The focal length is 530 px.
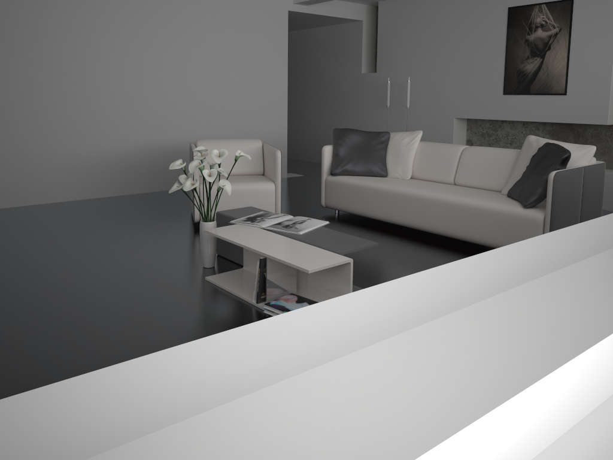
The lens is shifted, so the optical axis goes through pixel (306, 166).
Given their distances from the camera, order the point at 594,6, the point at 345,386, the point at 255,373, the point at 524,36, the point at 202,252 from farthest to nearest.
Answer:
the point at 524,36 → the point at 594,6 → the point at 202,252 → the point at 255,373 → the point at 345,386

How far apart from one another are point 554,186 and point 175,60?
4380mm

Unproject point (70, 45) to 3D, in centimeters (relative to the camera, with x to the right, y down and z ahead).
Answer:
(-243, -124, 543)

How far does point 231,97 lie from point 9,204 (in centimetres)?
276

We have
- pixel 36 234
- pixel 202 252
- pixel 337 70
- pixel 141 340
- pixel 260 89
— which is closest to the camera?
pixel 141 340

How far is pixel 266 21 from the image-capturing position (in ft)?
22.5

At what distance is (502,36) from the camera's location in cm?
618

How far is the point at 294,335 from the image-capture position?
57cm

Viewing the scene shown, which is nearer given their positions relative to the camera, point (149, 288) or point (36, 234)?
point (149, 288)

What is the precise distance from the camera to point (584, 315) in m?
0.48

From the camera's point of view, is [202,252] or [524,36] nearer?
[202,252]

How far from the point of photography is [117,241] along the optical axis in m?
4.09

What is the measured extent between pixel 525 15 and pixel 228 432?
6.44 metres

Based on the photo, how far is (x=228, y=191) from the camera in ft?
10.8

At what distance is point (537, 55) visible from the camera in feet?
19.2

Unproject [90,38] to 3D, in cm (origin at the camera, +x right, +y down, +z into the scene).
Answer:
(-227, -135, 554)

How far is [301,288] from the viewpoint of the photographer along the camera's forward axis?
2989 mm

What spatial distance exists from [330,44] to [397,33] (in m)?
1.43

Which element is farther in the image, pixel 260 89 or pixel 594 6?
pixel 260 89

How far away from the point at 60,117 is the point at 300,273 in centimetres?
368

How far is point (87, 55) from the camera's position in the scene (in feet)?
18.2

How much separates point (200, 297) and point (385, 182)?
2.18 meters

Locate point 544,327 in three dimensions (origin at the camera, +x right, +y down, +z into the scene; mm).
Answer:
(207, 140, 458)
